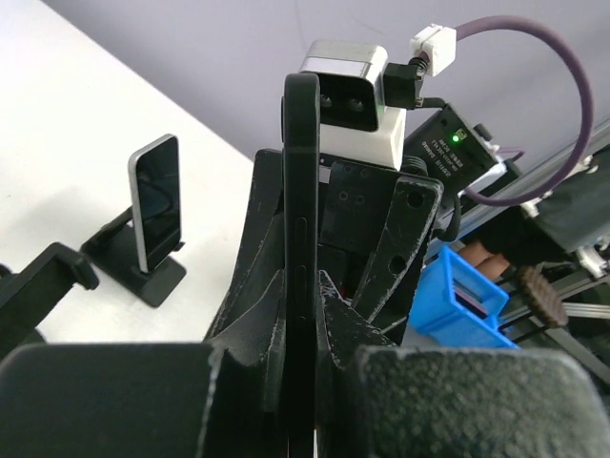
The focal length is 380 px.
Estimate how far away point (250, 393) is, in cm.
4.9
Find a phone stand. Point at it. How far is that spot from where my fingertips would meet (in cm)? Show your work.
Where the fingertips would meet: pixel (302, 278), depth ≈ 14.9 cm
Phone stand: pixel (111, 250), depth ≈ 44.6 cm
Ahead = object depth − fingertip depth = 44.6 − 14.9 = 29.7 cm
Right of the fingertips ≈ -23.3 cm
Down from the fingertips ≈ 0.1 cm
Total distance = √(ahead² + right² + down²) = √(29.7² + (-23.3)² + 0.1²) = 37.7 cm
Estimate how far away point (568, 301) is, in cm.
286.6
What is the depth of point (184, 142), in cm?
63.9
